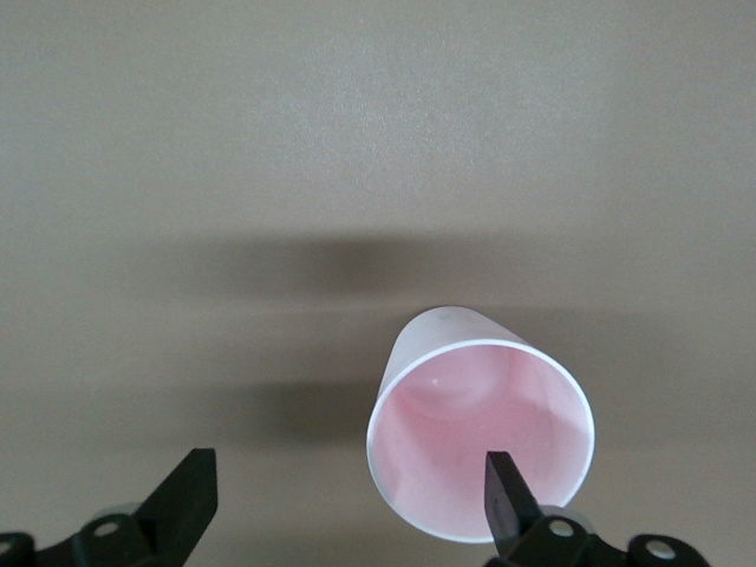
How wide do my fingers need to spread to hold the pink cup, in millimeters?
approximately 76 mm
What's the depth to the pink cup, in millimeters?
approximately 230 mm
